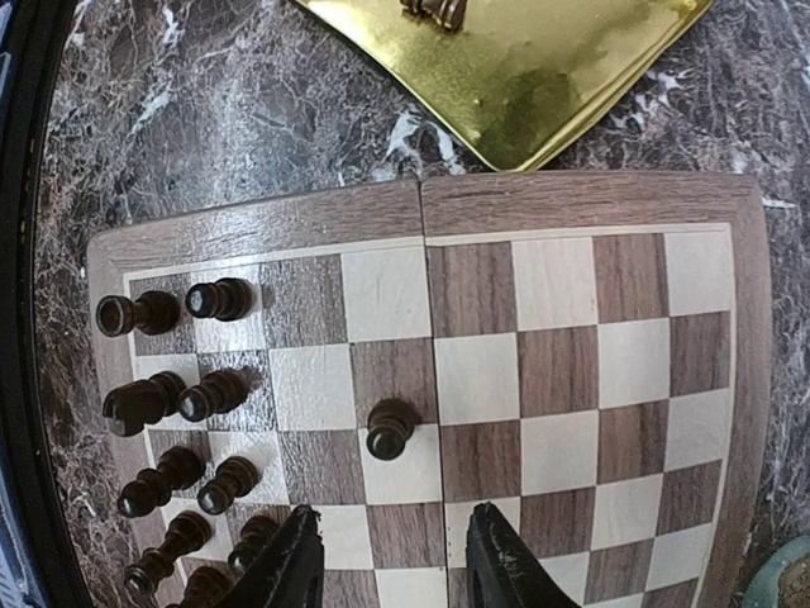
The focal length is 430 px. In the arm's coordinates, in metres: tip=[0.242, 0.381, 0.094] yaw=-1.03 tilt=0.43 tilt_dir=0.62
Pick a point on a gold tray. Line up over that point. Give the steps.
Gold tray: at (533, 70)
Spot straight below the gripper: (400, 450)
Error right in the picture ≈ 0.057 m
Error up in the picture ≈ 0.151 m
Picture right, in the arm's axes = (cos(yaw), sin(yaw)) = (cos(-1.03), sin(-1.03)) = (0.515, -0.857)
Picture up, in the arm's axes = (-sin(yaw), cos(yaw)) = (0.857, 0.515)
Move = error right * picture right + error up * picture up = 0.057 * (0.515, -0.857) + 0.151 * (0.857, 0.515) = (0.159, 0.029) m
Goal = tip + move = (0.242, 0.381) + (0.159, 0.029) = (0.401, 0.410) m
Length of the move = sqrt(0.159^2 + 0.029^2) = 0.162 m
Lined up already (within 0.02 m)? 0.162 >= 0.02, so no
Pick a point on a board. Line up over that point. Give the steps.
Board: at (570, 323)
Spot straight below the gripper: (400, 450)
Error right in the picture ≈ 0.058 m
Error up in the picture ≈ 0.044 m
Picture right, in the arm's axes = (cos(yaw), sin(yaw)) = (cos(-1.03), sin(-1.03)) = (0.515, -0.857)
Picture up, in the arm's axes = (-sin(yaw), cos(yaw)) = (0.857, 0.515)
Move = error right * picture right + error up * picture up = 0.058 * (0.515, -0.857) + 0.044 * (0.857, 0.515) = (0.068, -0.027) m
Goal = tip + move = (0.242, 0.381) + (0.068, -0.027) = (0.310, 0.354) m
Length of the move = sqrt(0.068^2 + (-0.027)^2) = 0.073 m
Lined up already (within 0.02 m)? 0.073 >= 0.02, so no
